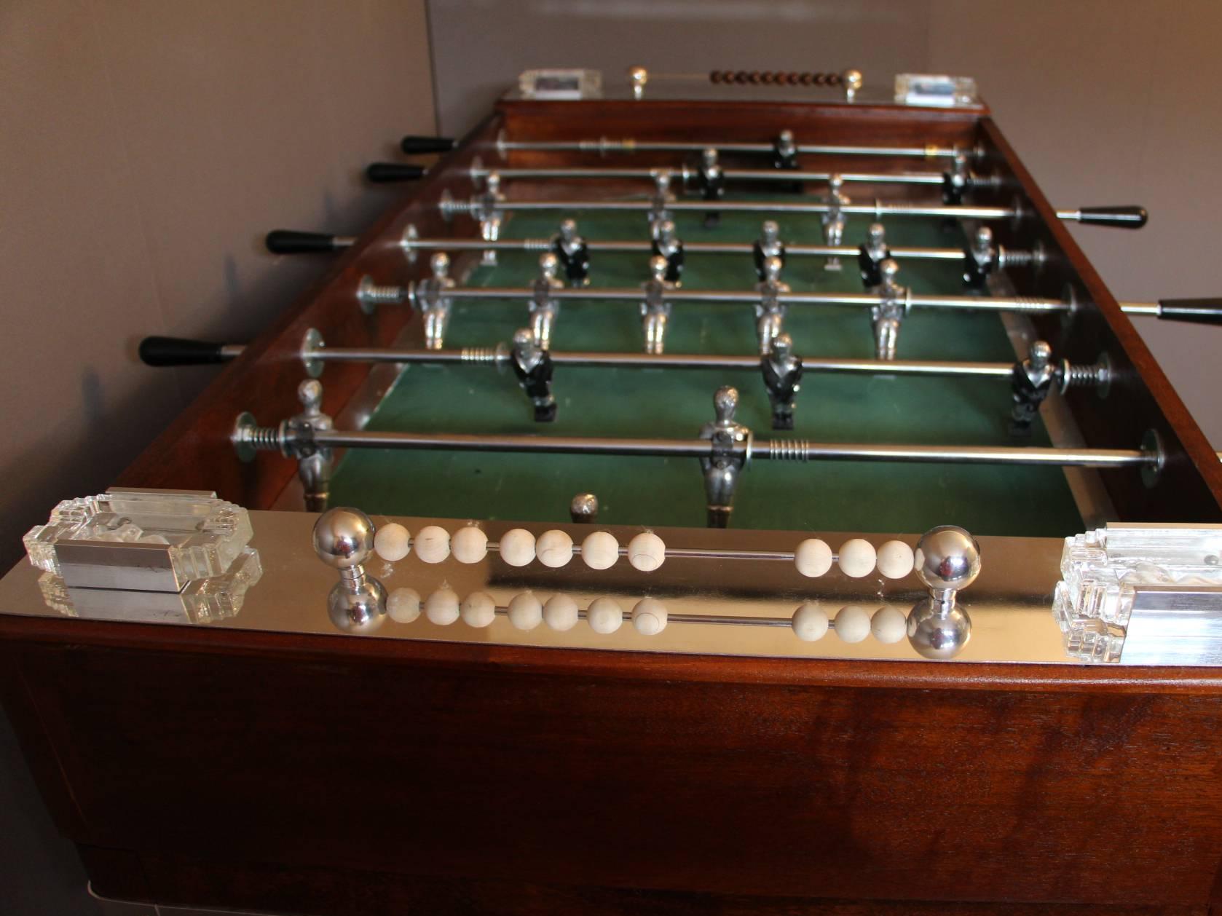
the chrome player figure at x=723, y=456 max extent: 0.110 metres
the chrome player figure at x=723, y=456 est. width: 0.036 metres
